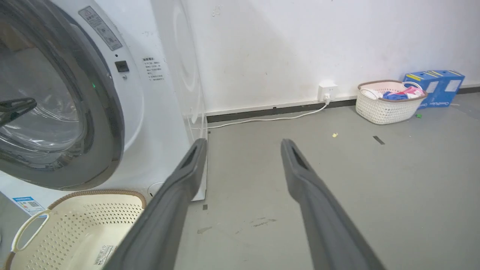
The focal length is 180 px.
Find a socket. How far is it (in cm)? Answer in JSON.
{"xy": [327, 87], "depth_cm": 102.4}
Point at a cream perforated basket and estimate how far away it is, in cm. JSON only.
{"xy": [384, 111], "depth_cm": 91.5}
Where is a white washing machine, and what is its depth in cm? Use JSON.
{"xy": [114, 68], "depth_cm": 37.6}
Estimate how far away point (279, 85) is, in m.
1.00
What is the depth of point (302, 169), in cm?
8.6
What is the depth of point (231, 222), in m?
0.59
